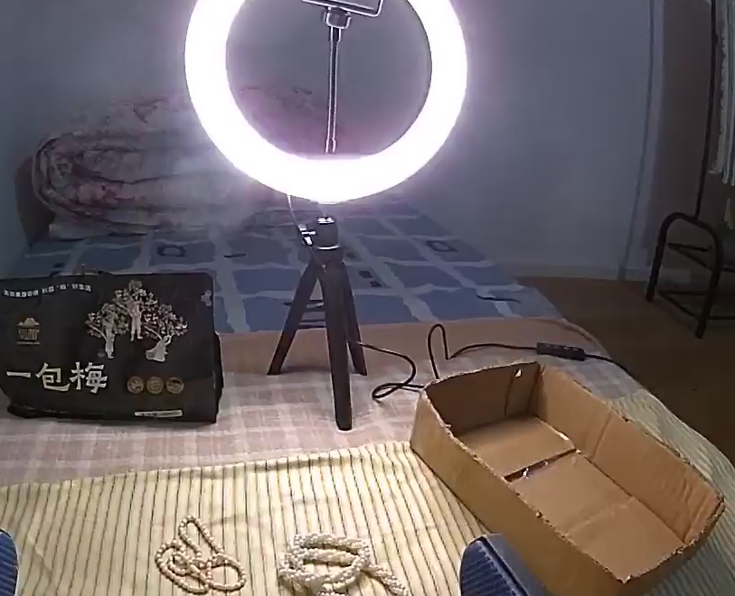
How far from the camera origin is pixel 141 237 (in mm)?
1142

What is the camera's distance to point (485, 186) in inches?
77.38

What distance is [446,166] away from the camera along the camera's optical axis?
190.0 cm

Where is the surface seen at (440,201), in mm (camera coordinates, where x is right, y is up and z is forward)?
(265, 339, 1944)

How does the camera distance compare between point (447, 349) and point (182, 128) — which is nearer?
point (447, 349)

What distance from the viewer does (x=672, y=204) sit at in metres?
2.189

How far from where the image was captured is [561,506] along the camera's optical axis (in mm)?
441

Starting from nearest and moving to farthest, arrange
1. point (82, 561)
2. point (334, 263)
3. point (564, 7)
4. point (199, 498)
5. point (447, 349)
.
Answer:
point (82, 561)
point (199, 498)
point (334, 263)
point (447, 349)
point (564, 7)

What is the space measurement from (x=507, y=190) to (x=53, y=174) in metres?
1.517

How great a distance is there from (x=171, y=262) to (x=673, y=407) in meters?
1.302

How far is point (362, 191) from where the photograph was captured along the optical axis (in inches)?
20.60

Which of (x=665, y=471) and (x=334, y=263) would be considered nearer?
(x=665, y=471)

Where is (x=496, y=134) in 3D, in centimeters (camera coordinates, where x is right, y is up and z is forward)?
(47.7, 58.3, 189.9)

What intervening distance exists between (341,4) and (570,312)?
1627 millimetres

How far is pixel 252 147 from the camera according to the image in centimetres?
46.7

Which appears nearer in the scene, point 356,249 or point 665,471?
point 665,471

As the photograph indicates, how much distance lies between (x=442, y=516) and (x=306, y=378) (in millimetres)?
250

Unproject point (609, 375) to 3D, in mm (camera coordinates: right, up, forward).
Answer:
(326, -89, 687)

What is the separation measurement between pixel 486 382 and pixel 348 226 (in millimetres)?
841

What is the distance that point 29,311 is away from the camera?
1.531ft

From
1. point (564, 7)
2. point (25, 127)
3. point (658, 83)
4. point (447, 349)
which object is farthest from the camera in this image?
point (658, 83)

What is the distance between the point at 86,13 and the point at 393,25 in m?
1.254

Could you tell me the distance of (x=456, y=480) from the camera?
439 mm
